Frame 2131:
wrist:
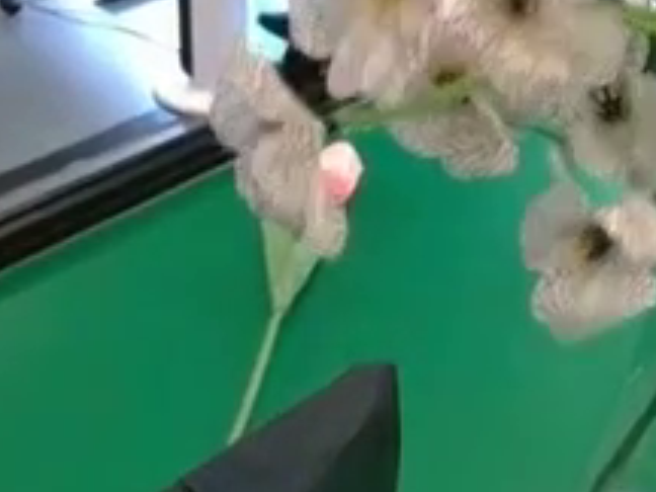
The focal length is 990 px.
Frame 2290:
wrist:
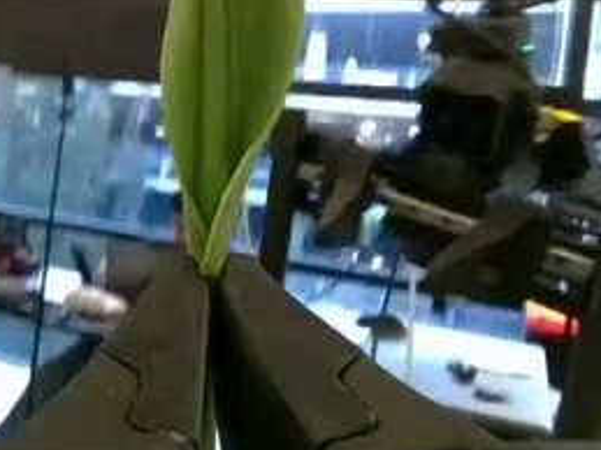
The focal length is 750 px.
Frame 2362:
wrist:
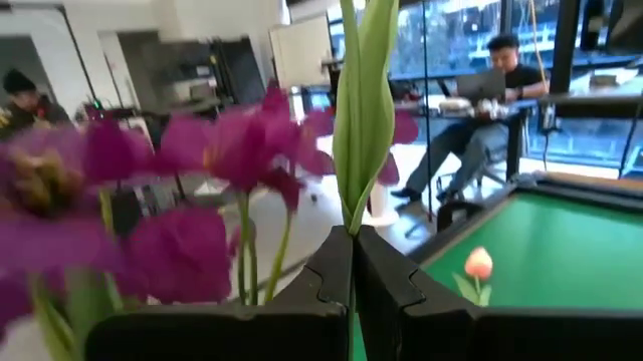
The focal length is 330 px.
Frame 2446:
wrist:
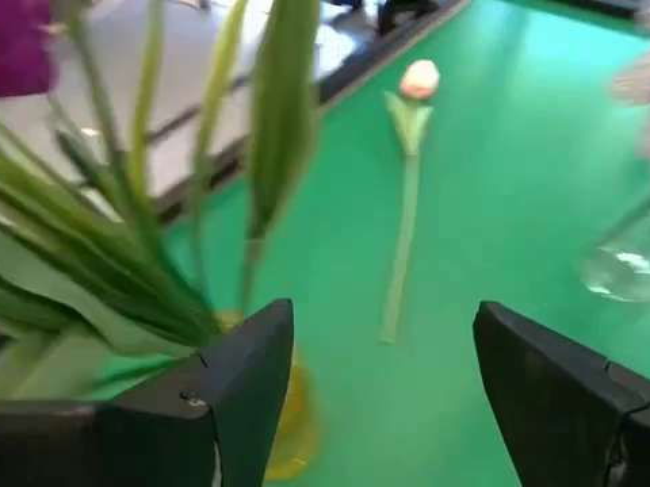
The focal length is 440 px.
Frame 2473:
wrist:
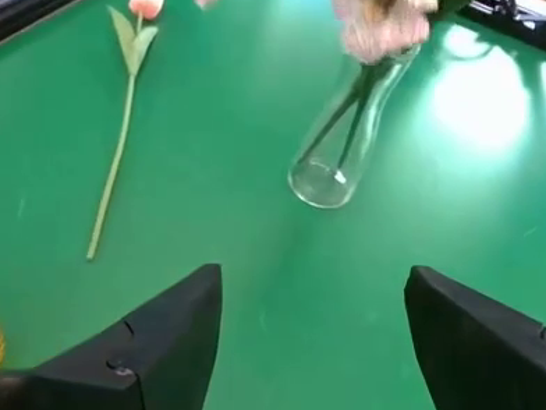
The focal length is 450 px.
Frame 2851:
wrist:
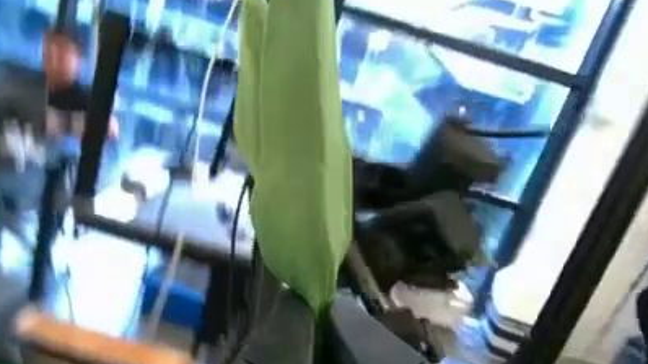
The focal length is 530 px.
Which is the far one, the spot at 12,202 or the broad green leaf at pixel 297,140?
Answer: Probably the spot at 12,202.
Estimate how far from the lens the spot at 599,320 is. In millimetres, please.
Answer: Depth: 2993 millimeters.
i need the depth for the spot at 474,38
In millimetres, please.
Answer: Around 2932 millimeters.
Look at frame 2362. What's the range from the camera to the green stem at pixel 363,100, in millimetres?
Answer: 101 millimeters or so.
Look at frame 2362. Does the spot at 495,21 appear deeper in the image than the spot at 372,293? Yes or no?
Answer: yes
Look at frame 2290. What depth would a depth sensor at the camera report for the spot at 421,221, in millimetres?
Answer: The depth is 449 millimeters.
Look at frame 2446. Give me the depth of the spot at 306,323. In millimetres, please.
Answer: I'd estimate 332 millimeters.
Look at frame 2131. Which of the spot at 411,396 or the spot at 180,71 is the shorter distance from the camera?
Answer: That's the spot at 411,396.
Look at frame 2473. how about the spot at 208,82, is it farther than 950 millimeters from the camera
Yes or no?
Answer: no
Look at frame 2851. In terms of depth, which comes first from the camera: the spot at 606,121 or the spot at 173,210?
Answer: The spot at 173,210 is nearer.
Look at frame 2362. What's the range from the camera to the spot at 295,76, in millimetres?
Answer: I'd say 4577 millimeters.
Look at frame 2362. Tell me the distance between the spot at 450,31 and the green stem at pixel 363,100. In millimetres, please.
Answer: About 3686 millimeters, straight-line.
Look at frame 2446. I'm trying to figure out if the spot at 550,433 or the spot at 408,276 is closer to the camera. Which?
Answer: The spot at 550,433 is closest.
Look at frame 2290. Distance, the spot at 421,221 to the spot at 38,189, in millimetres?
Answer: ~3619 millimeters
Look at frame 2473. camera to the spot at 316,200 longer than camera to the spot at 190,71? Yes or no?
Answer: no
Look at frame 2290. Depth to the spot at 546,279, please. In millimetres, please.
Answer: Maybe 427 millimeters.
